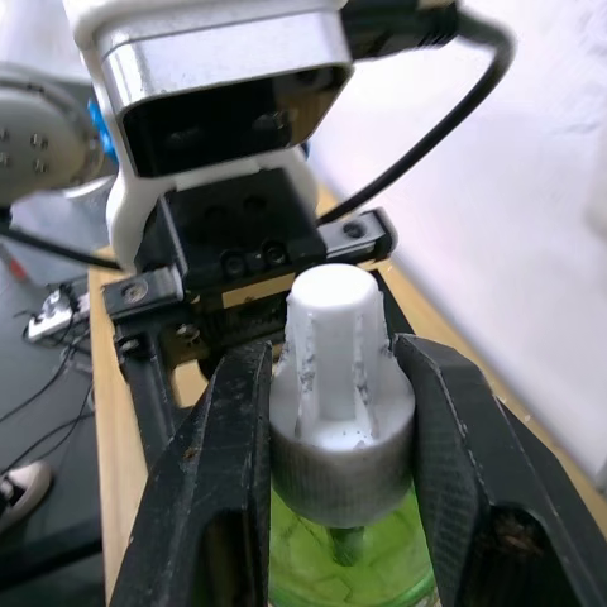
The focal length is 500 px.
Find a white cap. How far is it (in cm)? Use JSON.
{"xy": [340, 392], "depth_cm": 7.6}
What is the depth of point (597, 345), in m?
0.278
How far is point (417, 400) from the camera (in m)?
0.081
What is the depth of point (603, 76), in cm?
22.6
